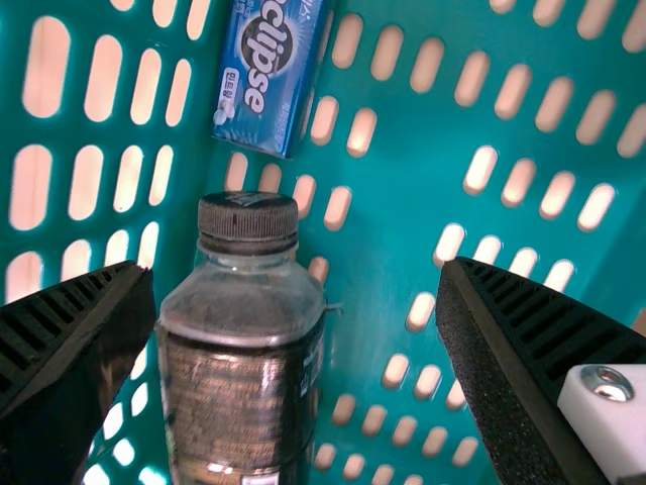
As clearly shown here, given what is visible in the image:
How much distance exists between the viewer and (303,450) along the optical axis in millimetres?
170

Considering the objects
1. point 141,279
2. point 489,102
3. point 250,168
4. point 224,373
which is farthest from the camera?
point 250,168

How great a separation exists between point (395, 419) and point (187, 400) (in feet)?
0.397

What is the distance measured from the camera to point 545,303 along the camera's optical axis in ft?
0.297

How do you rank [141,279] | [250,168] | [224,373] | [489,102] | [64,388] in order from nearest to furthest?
[64,388] < [141,279] < [224,373] < [489,102] < [250,168]

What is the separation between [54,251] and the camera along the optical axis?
0.418 feet

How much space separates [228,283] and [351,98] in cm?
9.7

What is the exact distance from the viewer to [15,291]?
120mm

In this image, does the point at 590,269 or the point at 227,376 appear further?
the point at 590,269

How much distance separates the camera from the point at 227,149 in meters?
0.191

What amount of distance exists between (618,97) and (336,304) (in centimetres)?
15.4

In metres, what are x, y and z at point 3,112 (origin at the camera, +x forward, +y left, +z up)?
(0.097, 0.080, 0.031)

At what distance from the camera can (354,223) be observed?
19.2 cm

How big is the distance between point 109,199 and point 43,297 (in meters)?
0.059

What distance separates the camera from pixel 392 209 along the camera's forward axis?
188mm

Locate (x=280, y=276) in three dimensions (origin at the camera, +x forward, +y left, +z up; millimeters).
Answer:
(158, 17, -16)

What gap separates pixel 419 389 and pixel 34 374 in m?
0.184

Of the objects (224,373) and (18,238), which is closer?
(18,238)

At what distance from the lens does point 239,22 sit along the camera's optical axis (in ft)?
0.506

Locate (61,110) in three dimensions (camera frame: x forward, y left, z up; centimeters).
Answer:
(11.1, 7.5, 3.6)

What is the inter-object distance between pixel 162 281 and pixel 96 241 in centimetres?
5.2

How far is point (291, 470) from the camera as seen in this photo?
0.166 metres
